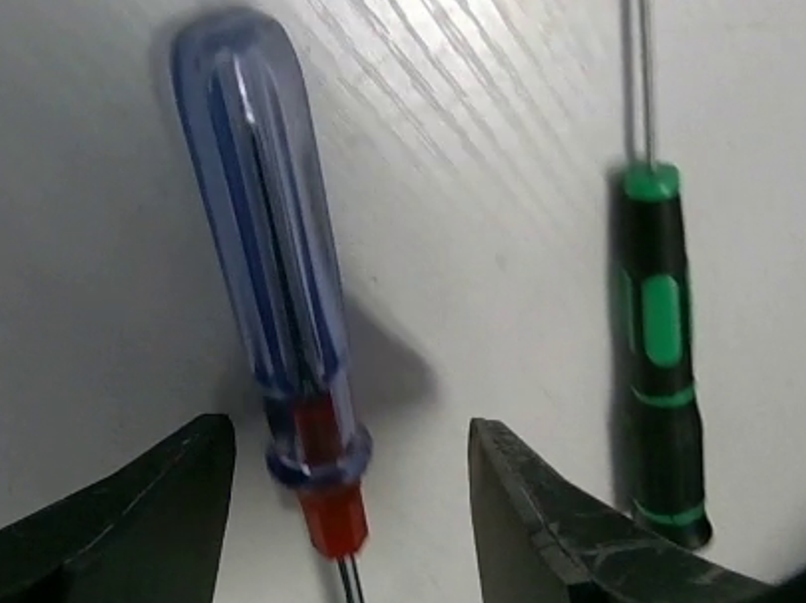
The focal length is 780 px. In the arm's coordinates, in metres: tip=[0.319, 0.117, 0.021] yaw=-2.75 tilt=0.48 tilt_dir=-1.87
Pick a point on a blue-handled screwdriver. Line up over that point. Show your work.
Blue-handled screwdriver: pixel (237, 70)
Going straight down, the gripper lands at: (347, 435)
Offset right in the picture ≈ -0.017 m
Offset up in the picture ≈ 0.070 m
Picture right, in the arm's axes = (cos(yaw), sin(yaw)) = (cos(-2.75), sin(-2.75)) = (-0.924, -0.382)
Picture up, in the arm's axes = (-sin(yaw), cos(yaw)) = (0.382, -0.924)
Move = offset right · picture right + offset up · picture up = -0.017 · (-0.924, -0.382) + 0.070 · (0.382, -0.924) = (0.042, -0.058) m
Goal = tip + move = (0.319, 0.117) + (0.042, -0.058) = (0.361, 0.059) m
Length of the move = √(0.042² + (-0.058)²) = 0.072 m
Already lined up (within 0.02 m)? 0.072 ≥ 0.02, so no
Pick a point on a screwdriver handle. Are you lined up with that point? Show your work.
Screwdriver handle: pixel (665, 428)
Going straight down, the gripper lands at: (347, 435)
Offset right in the picture ≈ 0.070 m
Offset up in the picture ≈ -0.011 m
Picture right, in the arm's axes = (cos(yaw), sin(yaw)) = (cos(-2.75), sin(-2.75)) = (-0.924, -0.382)
Picture up, in the arm's axes = (-sin(yaw), cos(yaw)) = (0.382, -0.924)
Move = offset right · picture right + offset up · picture up = 0.070 · (-0.924, -0.382) + (-0.011) · (0.382, -0.924) = (-0.069, -0.017) m
Goal = tip + move = (0.319, 0.117) + (-0.069, -0.017) = (0.250, 0.100) m
Length of the move = √((-0.069)² + (-0.017)²) = 0.071 m
Lined up (within 0.02 m)? 0.071 ≥ 0.02, so no
